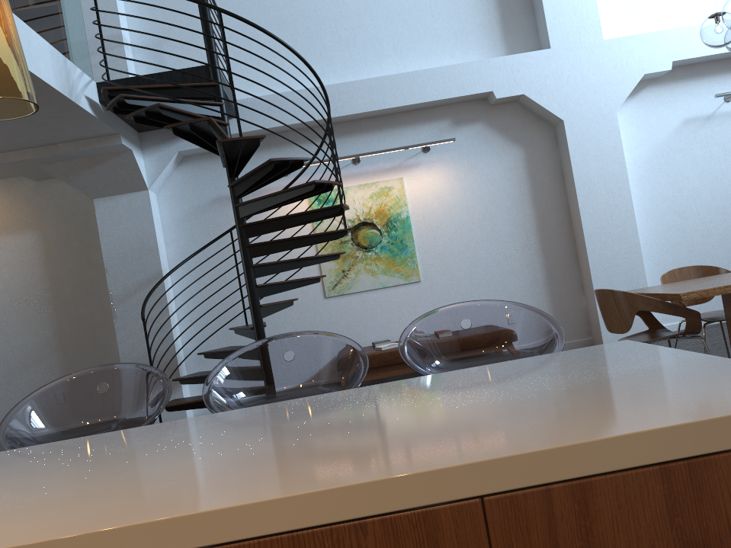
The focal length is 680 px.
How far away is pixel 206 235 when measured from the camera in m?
7.60

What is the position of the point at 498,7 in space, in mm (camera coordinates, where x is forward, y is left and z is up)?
(7780, -1531, 3062)

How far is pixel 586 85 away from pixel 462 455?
23.8 feet

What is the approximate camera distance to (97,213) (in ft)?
23.8

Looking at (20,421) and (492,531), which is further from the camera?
(20,421)

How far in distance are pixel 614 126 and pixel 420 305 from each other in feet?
9.56

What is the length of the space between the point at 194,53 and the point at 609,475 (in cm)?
757

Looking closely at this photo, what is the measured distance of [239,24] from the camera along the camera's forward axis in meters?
7.67

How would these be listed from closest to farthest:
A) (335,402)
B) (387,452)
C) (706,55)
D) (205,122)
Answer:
(387,452) < (335,402) < (205,122) < (706,55)

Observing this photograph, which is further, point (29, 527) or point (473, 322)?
point (473, 322)

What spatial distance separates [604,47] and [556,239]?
218 centimetres

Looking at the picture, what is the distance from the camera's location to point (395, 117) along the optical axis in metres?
7.71

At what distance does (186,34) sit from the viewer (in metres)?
7.64

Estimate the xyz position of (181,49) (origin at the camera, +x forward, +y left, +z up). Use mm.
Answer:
(7636, 2087, 2534)

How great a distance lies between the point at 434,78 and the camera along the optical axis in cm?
743

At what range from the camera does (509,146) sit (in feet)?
25.4

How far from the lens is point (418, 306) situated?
25.2 feet

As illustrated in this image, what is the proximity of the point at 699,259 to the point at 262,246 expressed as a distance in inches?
199

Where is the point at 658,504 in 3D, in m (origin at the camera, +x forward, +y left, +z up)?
(0.99, -0.43, -0.34)

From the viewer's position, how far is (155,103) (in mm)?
5664

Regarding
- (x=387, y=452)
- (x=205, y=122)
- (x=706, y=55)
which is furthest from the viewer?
(x=706, y=55)

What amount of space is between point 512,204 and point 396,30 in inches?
94.2

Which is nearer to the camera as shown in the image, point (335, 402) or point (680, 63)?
point (335, 402)
